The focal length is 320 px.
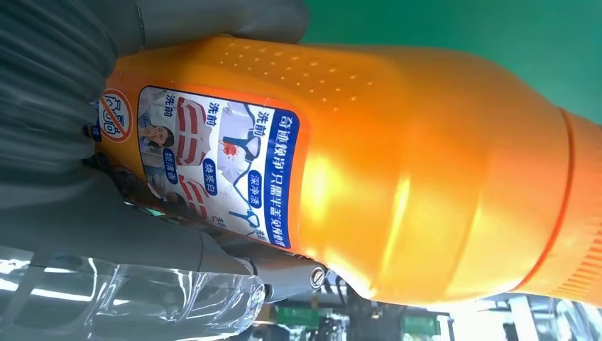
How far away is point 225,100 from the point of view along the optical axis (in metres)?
0.09

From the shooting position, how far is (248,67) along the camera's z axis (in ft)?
0.30

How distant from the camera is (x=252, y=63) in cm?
9.3

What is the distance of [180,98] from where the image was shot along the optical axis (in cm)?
9.7

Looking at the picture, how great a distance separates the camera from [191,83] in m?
0.10

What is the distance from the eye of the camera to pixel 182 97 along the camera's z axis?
0.10m

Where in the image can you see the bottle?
[397, 177]
